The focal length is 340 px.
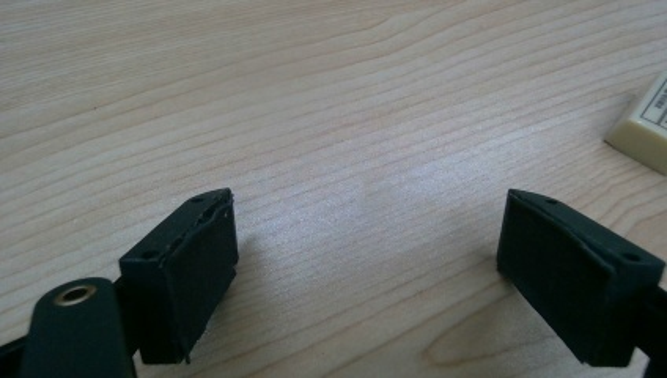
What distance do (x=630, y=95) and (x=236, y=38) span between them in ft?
0.535

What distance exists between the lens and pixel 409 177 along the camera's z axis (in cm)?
11.6

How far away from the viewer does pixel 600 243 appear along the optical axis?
63 millimetres

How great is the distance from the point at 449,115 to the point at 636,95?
0.076 meters

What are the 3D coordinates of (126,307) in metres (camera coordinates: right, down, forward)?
(-0.039, 0.022, 0.063)

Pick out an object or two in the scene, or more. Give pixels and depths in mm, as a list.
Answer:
- pale block [644,118]: 111 mm

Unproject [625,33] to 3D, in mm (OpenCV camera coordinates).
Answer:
(129, -69, 151)

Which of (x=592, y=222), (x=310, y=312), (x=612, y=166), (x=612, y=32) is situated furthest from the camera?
(x=612, y=32)

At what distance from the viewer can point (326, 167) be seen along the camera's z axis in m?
0.118

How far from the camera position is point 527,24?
15.4cm

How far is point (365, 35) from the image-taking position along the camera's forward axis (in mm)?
151

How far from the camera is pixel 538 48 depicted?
14.6 cm

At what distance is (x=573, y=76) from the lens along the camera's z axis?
0.454 feet

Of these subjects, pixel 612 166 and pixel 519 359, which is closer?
pixel 519 359

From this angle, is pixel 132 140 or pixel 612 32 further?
pixel 612 32

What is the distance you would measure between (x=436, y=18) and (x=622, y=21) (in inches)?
3.32

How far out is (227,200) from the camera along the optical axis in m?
0.085

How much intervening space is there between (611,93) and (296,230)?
0.440ft
